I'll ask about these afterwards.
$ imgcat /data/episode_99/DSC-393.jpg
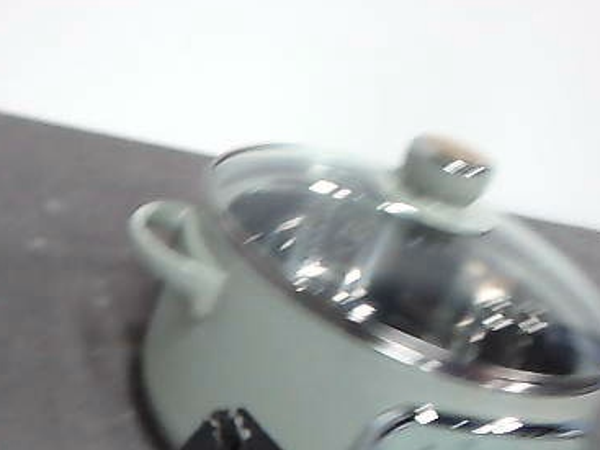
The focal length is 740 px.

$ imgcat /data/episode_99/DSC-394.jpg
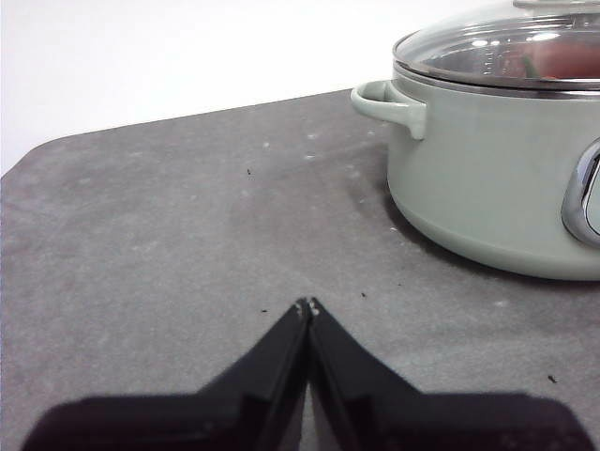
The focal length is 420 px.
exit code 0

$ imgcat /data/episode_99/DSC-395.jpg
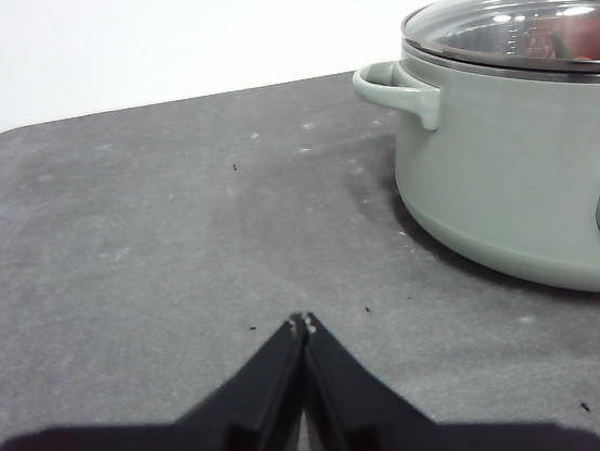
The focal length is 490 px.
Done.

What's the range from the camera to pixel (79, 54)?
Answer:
70 centimeters
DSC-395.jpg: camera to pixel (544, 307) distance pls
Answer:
29 centimeters
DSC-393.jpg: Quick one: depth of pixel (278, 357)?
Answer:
33 centimeters
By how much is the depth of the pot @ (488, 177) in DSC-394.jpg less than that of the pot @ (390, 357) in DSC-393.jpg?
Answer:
5 centimeters
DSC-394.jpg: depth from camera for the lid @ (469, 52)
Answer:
38 centimeters
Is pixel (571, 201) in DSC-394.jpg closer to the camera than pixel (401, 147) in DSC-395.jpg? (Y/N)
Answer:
Y
